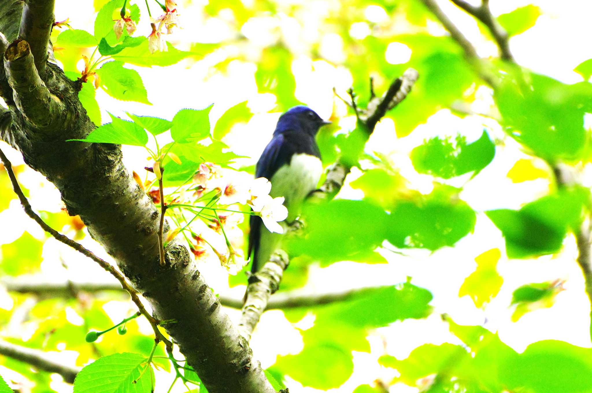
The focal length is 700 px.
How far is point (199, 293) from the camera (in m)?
0.286
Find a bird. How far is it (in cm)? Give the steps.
Position in the image: (286, 173)
Edge pixels: (255, 272), (307, 107)
Span in the image = √((307 − 255)² + (272 − 107)²) = 173 px
Actual span ≈ 14.5 cm
Distance = focal length × actual span ÷ span in the image = 700 × 14.5 ÷ 173 = 58.7 cm
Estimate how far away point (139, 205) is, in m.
0.279
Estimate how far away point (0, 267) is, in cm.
55.7
